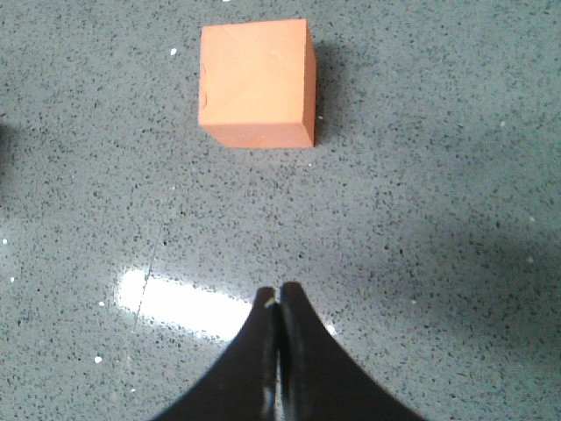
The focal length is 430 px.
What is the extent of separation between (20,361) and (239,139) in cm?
22.7

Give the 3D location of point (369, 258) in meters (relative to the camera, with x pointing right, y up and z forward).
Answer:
(0.059, -0.037, 0.277)

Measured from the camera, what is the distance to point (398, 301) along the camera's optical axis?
27.0cm

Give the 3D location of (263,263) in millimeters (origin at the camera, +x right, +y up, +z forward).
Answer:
(-10, -42, 289)

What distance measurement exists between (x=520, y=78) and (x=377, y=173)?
105mm

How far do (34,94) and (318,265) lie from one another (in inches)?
10.07

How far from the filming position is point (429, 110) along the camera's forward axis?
28.2 centimetres

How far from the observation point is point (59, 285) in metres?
0.315

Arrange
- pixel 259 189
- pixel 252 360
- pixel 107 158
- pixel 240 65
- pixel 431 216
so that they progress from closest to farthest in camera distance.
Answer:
pixel 252 360, pixel 240 65, pixel 431 216, pixel 259 189, pixel 107 158

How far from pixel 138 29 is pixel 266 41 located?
0.449 feet

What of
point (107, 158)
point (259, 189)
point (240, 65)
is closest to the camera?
point (240, 65)

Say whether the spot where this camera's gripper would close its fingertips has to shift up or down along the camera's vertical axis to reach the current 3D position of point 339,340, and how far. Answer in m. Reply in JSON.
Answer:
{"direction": "down", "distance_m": 0.057}

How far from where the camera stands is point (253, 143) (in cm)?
28.7

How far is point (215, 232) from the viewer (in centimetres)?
29.8

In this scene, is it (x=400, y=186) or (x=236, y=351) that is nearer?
(x=236, y=351)

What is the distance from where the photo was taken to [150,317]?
299 millimetres

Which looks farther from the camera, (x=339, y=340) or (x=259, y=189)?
(x=259, y=189)

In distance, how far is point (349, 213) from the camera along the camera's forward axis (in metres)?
0.283

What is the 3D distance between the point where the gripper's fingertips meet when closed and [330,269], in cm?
16.7

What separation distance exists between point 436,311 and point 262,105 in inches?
6.38

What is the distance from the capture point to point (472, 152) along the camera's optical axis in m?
0.273

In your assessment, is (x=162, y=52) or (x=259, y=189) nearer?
(x=259, y=189)

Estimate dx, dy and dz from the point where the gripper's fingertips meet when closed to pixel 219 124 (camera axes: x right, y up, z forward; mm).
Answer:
(-36, 75, 128)

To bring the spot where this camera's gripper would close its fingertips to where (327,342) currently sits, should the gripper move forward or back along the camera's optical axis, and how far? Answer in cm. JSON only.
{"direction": "back", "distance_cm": 3.3}

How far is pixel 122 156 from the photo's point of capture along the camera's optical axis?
31.9cm

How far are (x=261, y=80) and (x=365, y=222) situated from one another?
112mm

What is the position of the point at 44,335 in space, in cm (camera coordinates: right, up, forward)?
(-16.7, -9.7, 31.2)
